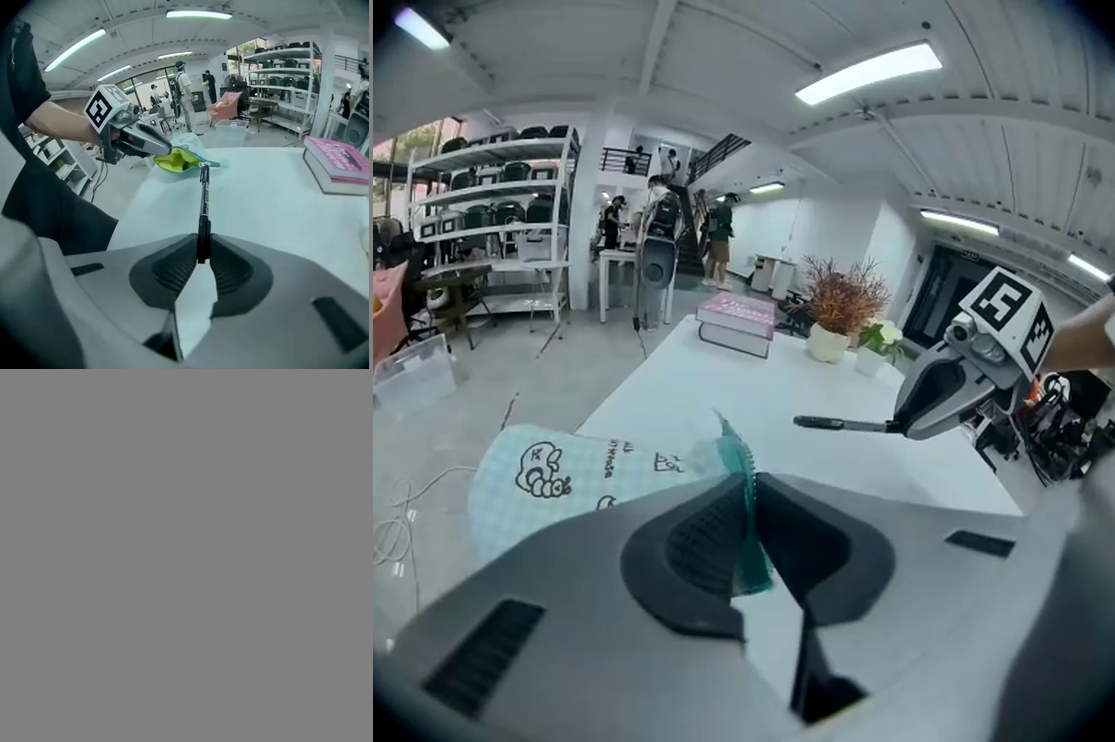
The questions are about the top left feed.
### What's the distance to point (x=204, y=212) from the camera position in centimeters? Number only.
12.4

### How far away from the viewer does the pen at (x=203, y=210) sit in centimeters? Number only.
12.5

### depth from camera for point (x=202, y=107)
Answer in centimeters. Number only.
275.1

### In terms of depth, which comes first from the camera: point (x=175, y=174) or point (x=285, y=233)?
point (x=285, y=233)

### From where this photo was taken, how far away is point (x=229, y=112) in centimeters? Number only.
202.7

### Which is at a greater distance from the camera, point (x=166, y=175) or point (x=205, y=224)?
point (x=166, y=175)

